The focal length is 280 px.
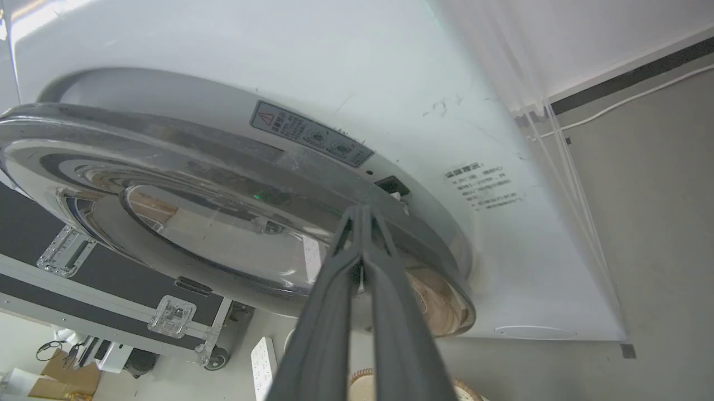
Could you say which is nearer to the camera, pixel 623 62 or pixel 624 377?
pixel 624 377

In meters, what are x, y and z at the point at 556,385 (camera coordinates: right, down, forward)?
(0.330, 0.311, 0.432)

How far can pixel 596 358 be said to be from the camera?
16.36 inches

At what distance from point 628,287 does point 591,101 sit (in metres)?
0.45

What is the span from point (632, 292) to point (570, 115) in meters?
0.44

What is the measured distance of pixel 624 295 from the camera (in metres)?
0.43

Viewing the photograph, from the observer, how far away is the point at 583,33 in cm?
51.4

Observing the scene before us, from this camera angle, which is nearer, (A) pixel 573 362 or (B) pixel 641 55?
(A) pixel 573 362

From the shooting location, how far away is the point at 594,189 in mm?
552

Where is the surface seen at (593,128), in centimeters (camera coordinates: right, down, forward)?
(55.0, -15.9, 61.9)

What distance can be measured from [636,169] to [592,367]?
38.3cm

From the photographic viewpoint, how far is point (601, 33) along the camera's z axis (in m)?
0.51

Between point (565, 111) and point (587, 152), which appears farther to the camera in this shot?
point (565, 111)

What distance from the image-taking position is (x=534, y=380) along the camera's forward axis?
456 mm

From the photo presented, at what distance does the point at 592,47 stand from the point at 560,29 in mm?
80

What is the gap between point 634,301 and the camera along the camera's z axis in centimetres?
41.9

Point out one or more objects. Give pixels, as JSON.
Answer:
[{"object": "white cabinet", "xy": [390, 67]}, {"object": "washing machine door", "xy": [183, 167]}, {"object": "latch", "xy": [391, 186]}]

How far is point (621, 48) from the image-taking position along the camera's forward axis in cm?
51.5
